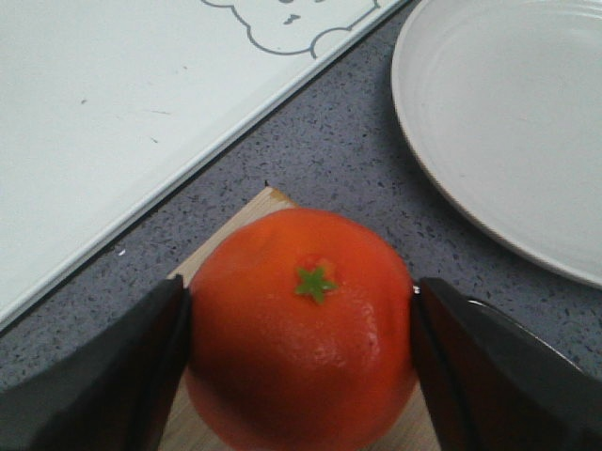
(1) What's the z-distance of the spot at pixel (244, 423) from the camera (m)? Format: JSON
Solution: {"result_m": 0.104}
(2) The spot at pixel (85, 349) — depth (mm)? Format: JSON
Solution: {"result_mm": 84}
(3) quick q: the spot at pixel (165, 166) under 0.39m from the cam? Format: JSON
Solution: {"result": true}
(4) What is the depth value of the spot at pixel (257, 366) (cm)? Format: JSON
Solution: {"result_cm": 10.3}
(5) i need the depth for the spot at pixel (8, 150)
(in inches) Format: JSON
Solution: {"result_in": 8.3}
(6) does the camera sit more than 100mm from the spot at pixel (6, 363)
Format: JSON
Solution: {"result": true}
